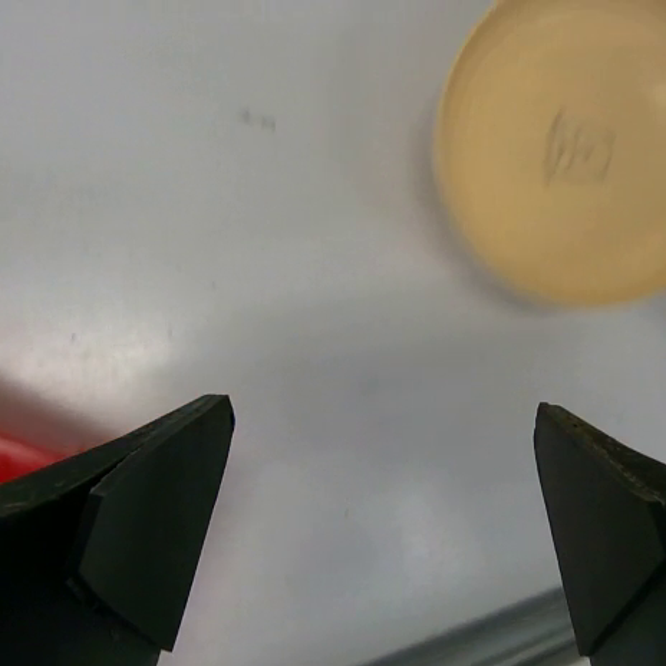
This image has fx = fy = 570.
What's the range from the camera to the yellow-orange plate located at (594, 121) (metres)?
Approximately 0.357 metres.
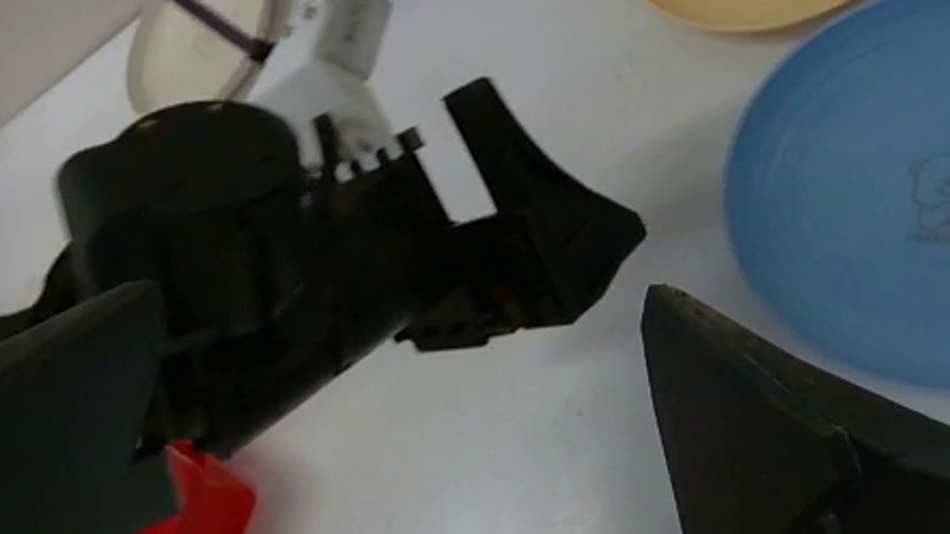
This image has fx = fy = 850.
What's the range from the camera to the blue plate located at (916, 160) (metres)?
Approximately 0.412 metres.
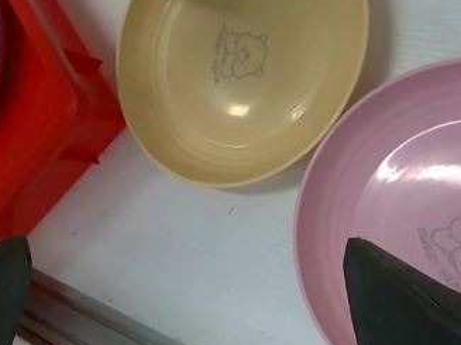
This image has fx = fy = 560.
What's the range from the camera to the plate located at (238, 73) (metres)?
Approximately 0.401 metres.
